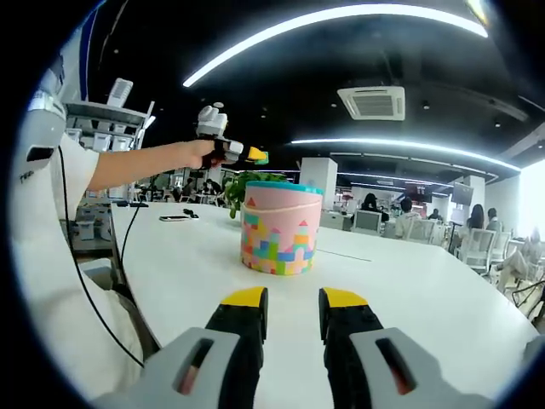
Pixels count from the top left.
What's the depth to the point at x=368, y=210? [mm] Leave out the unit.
2669
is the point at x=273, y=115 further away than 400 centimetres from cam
no
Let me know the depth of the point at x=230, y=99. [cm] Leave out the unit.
286.0
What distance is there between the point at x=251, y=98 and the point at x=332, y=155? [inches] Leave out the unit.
131.1
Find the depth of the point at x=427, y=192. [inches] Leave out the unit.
98.1
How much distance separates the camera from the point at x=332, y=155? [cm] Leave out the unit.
536.7
